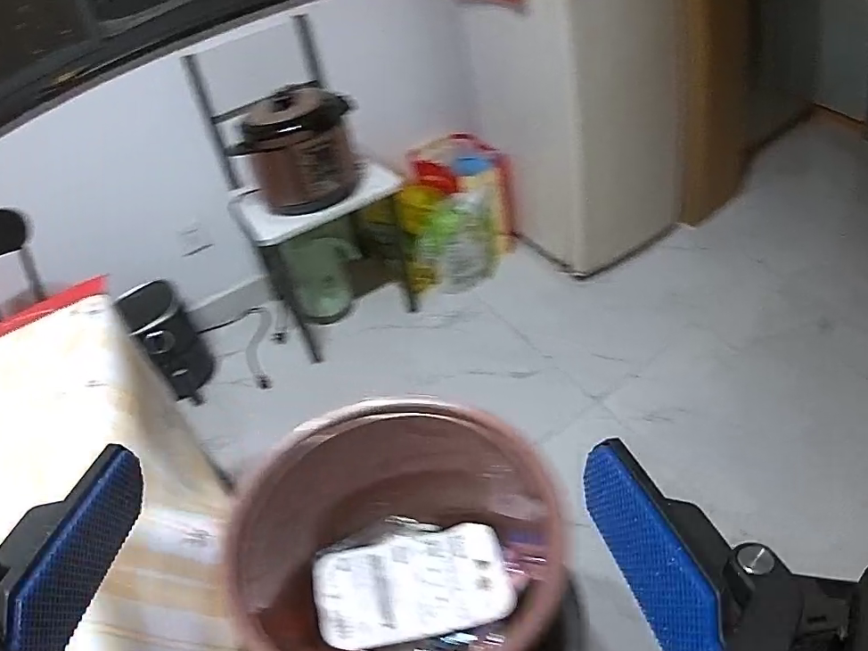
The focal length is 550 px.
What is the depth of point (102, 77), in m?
1.30
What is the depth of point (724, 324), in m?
1.27
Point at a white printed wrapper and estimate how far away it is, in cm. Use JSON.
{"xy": [416, 583], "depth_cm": 45.6}
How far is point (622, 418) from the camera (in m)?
1.16
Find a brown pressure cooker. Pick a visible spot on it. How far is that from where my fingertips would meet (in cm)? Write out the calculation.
Where the fingertips would meet: pixel (363, 440), depth ≈ 12.9 cm
Brown pressure cooker: pixel (300, 151), depth ≈ 123.3 cm
Ahead = object depth - fingertip depth = 123.3 - 12.9 = 110.4 cm
Right of the fingertips ≈ -13.5 cm
Down from the fingertips ≈ -35.2 cm
Total distance = √(ahead² + right² + down²) = √(110.4² + (-13.5)² + (-35.2)²) = 116.7 cm
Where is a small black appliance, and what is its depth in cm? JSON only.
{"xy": [171, 333], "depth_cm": 147.7}
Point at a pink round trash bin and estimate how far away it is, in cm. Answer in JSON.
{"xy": [274, 597], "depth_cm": 39.7}
